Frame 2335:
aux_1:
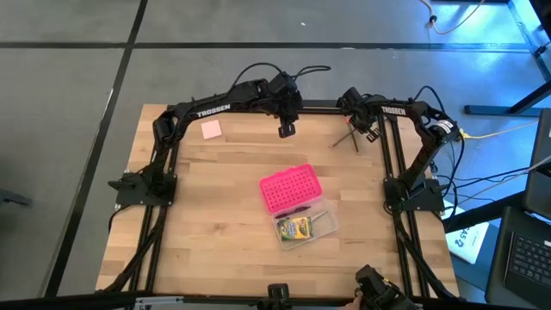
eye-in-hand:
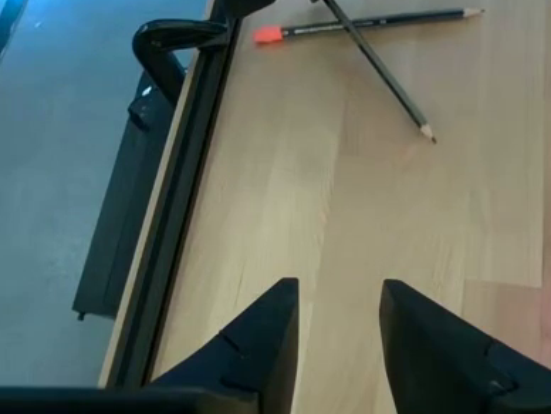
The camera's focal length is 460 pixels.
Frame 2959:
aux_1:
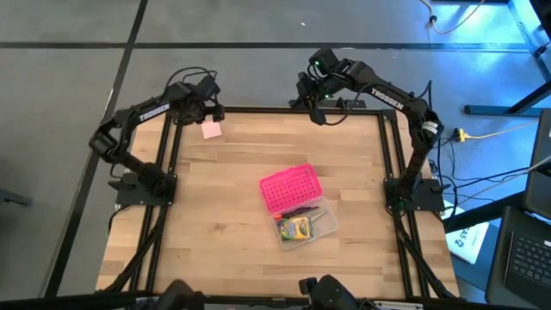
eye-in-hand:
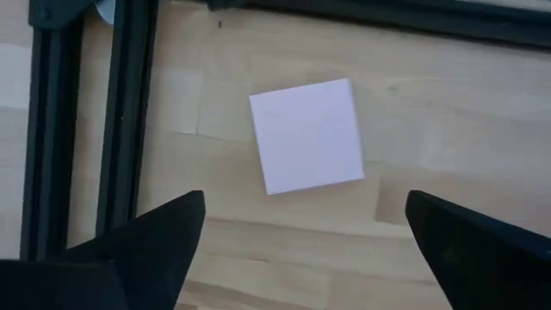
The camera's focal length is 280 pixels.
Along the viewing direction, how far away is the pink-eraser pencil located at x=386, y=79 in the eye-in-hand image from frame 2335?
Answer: 13.4 inches.
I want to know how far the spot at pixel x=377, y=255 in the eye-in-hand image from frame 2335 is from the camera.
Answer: 12.0 inches.
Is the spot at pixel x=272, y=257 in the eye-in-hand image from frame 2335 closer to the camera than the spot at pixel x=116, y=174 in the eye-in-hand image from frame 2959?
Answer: No.
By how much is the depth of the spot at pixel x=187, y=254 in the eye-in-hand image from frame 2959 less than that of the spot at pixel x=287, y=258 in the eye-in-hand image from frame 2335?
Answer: 8.8 inches.
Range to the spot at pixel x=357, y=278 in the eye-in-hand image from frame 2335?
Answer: 11.9 inches.
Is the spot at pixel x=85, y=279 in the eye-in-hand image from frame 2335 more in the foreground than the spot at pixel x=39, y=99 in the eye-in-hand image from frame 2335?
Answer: Yes.
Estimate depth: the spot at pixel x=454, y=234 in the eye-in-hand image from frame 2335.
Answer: 11.8 inches.
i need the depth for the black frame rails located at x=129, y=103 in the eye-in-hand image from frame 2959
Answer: 7.8 inches.
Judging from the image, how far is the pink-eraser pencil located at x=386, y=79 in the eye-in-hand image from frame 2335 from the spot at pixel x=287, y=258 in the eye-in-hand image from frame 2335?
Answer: 6.0 inches.
